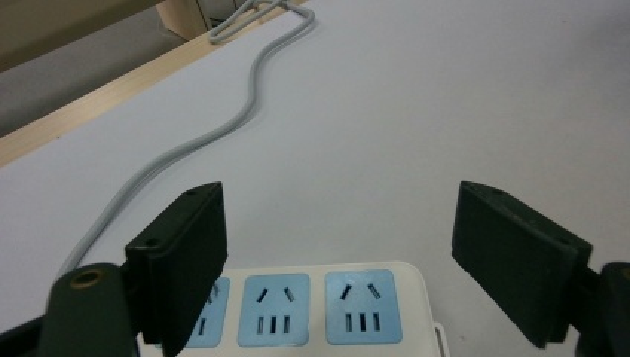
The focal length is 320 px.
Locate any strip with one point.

column 312, row 308

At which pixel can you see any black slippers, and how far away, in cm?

No black slippers visible.

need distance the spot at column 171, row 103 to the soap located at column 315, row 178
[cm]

Can't see any soap.

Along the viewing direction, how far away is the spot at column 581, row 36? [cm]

31.9

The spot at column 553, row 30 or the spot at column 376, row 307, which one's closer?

spot at column 376, row 307

